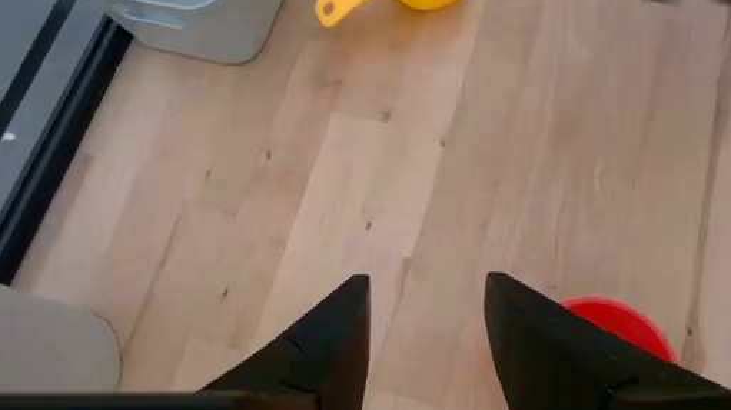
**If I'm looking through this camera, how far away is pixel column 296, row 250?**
Pixel column 296, row 250 sits about 35.1 cm away.

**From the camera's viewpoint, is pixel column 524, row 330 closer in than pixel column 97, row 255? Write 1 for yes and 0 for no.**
1

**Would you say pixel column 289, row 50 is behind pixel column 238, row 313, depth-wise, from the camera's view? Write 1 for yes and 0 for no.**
1

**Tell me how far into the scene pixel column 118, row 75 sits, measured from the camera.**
Looks like 42.8 cm.

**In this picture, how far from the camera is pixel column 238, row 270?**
35.4 cm or so.

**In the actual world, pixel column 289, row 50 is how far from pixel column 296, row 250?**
~17.7 cm

